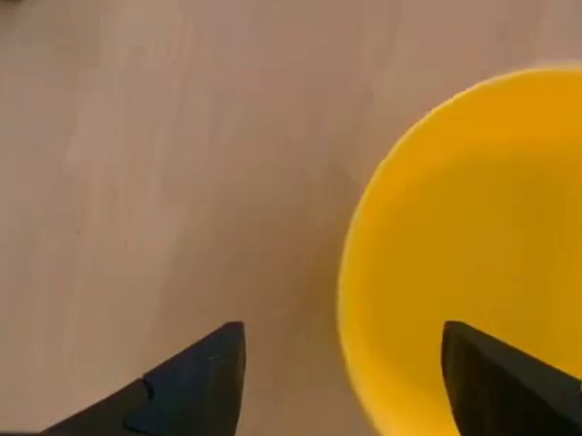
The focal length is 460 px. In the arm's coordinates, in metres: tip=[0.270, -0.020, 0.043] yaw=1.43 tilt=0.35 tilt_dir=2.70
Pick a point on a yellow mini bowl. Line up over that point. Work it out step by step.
Yellow mini bowl: pixel (544, 230)
Where the gripper would land: (294, 307)
Error right in the image ≈ 0.081 m
Error up in the image ≈ 0.028 m
Image right, in the arm's axes = (cos(yaw), sin(yaw)) = (cos(1.43), sin(1.43)) = (0.140, 0.990)
Image up, in the arm's axes = (-sin(yaw), cos(yaw)) = (-0.990, 0.140)
Move = error right × image right + error up × image up = 0.081 × (0.140, 0.990) + 0.028 × (-0.990, 0.140) = (-0.016, 0.084) m
Target = tip + move = (0.270, -0.020) + (-0.016, 0.084) = (0.254, 0.064) m
Length of the move = √((-0.016)² + 0.084²) = 0.086 m
Lined up before the move (within 0.02 m)? 0.086 ≥ 0.02, so no
